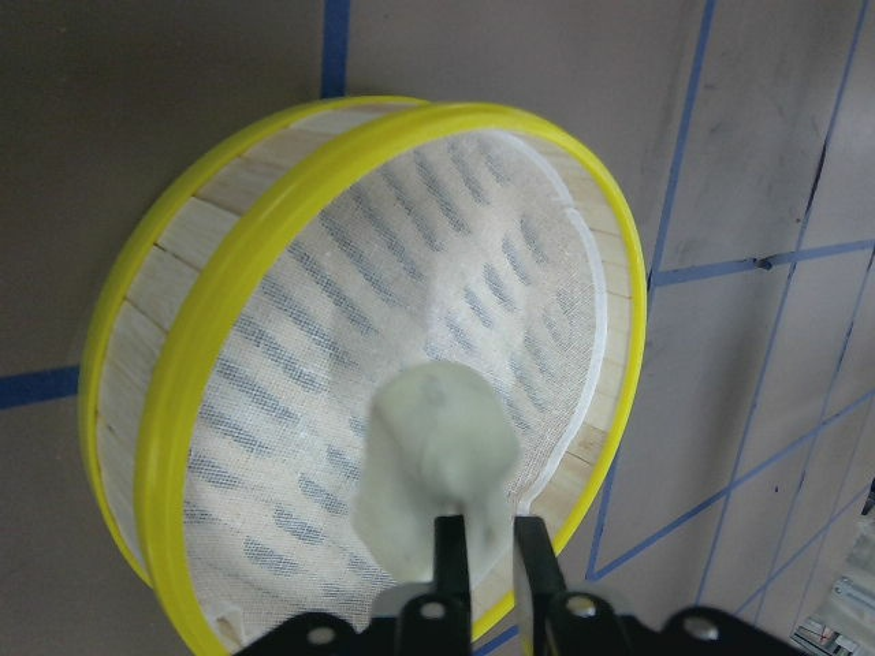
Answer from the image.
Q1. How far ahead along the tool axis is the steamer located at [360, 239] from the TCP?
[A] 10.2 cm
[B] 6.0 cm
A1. [B] 6.0 cm

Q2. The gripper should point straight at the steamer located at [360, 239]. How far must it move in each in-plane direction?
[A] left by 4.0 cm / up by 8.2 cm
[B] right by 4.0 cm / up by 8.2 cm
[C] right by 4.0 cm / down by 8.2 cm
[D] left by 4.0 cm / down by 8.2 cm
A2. [A] left by 4.0 cm / up by 8.2 cm

